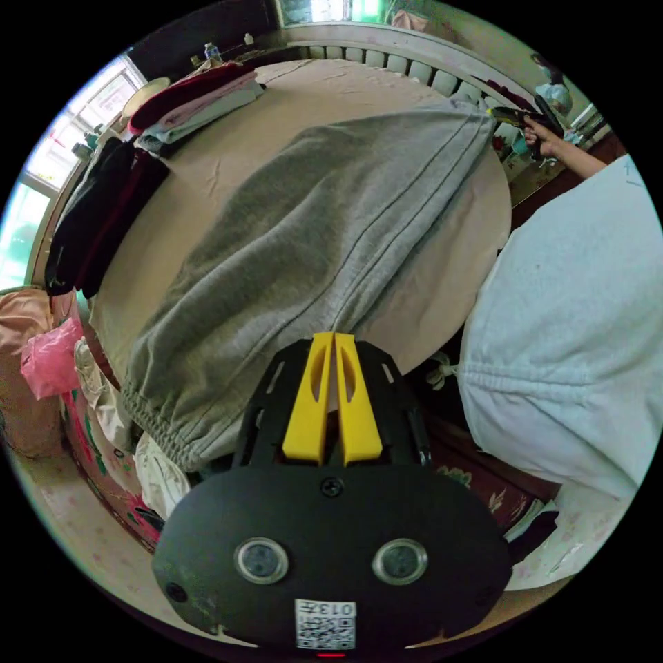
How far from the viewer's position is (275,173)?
0.901 ft

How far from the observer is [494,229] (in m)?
0.295

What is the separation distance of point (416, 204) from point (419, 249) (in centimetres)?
8.9

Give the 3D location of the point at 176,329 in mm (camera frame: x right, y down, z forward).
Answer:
(-239, -12, 235)

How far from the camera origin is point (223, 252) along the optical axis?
0.936ft

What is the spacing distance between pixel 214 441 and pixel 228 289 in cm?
24.2

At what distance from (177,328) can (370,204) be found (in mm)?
365

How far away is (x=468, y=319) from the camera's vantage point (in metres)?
0.304

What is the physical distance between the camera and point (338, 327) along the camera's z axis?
25.8cm

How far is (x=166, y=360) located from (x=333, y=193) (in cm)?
38.7

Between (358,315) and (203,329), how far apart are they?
9.23 inches

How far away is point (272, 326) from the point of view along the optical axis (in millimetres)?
259

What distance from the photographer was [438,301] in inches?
11.78

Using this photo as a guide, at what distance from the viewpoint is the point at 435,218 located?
0.279 metres

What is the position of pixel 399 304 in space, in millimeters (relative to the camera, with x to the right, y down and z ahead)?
(103, -52, 295)

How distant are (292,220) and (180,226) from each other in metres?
0.278

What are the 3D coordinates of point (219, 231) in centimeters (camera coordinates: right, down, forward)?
(-21.0, -19.2, 28.5)

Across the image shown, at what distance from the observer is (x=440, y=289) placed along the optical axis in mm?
298
